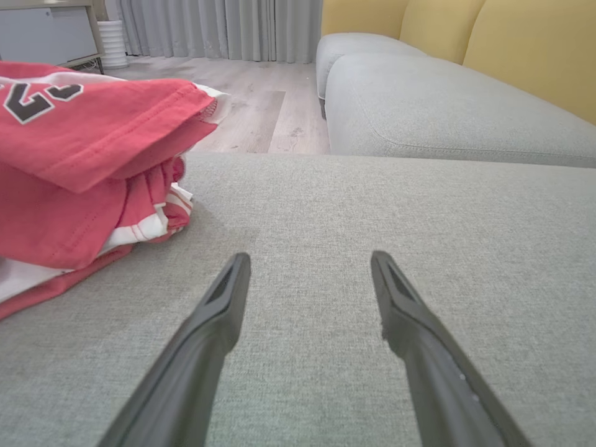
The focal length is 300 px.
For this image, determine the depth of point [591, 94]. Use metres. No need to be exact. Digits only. 0.71
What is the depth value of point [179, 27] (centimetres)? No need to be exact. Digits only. 319
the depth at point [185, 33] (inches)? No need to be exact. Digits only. 127
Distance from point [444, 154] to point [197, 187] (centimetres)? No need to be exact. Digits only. 43
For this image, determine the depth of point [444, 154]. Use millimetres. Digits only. 524
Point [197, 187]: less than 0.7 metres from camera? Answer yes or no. Yes.
